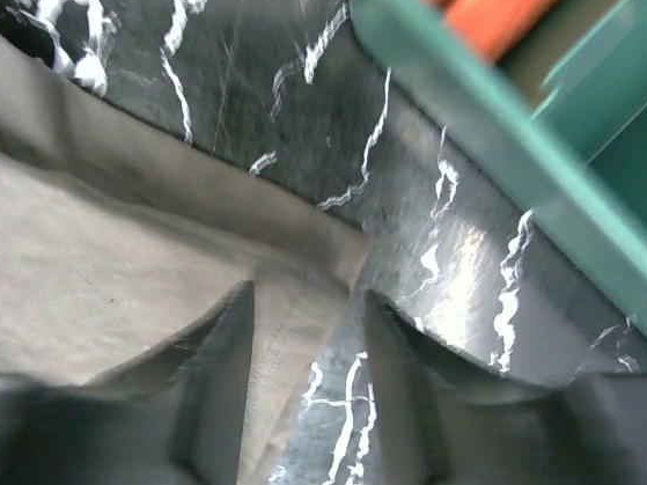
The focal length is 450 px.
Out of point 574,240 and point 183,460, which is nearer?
point 183,460

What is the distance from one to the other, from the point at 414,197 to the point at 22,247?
0.151m

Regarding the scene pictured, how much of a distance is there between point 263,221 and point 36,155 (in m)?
0.084

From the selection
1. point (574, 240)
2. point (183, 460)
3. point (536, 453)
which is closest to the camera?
point (536, 453)

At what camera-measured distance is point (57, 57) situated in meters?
0.156

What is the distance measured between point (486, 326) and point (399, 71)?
0.112 metres

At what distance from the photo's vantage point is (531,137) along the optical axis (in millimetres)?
90

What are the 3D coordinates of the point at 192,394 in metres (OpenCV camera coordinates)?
(-0.020, 0.023, 0.068)

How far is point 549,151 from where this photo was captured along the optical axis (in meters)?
0.091

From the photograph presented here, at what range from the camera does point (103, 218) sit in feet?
0.556

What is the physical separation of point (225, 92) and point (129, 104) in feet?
0.116

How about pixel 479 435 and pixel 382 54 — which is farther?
pixel 382 54

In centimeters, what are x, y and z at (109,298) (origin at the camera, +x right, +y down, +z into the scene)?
(-8.6, 2.2, 17.9)

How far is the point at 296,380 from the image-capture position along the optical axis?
0.194 meters

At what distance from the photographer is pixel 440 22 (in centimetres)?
8.5

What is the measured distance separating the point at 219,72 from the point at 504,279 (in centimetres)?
13.9

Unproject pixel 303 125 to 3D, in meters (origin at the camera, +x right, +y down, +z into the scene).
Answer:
(-0.007, -0.044, 0.169)

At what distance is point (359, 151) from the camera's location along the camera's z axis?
0.172m

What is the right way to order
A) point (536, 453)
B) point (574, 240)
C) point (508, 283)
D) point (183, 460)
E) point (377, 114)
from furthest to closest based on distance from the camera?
point (508, 283), point (377, 114), point (574, 240), point (183, 460), point (536, 453)

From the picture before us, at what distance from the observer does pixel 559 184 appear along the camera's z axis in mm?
95

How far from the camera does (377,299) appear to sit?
130 millimetres

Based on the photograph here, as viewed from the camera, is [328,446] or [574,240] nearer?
[574,240]

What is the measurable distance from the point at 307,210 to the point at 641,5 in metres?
0.140
